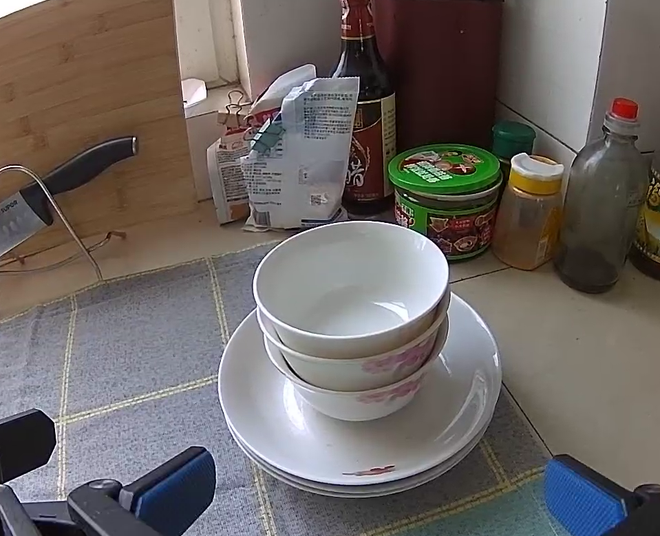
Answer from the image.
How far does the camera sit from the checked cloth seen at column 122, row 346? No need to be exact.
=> about 42 centimeters
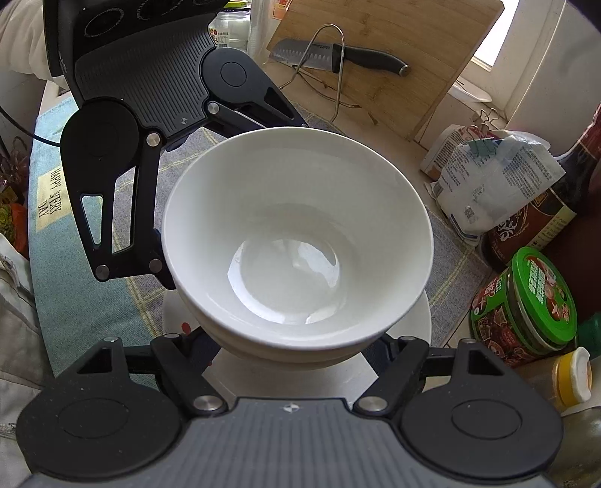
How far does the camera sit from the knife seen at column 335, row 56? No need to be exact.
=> about 32 centimeters
